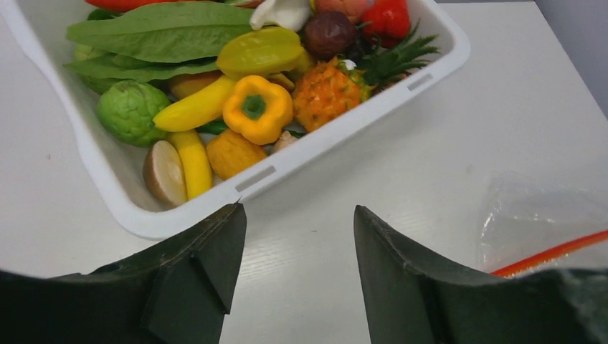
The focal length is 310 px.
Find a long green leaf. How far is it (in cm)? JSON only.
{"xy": [170, 32], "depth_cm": 33.4}
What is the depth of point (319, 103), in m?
0.368
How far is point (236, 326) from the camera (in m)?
0.352
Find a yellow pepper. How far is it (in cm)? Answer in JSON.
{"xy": [258, 107], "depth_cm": 34.2}
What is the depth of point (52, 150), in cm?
38.6
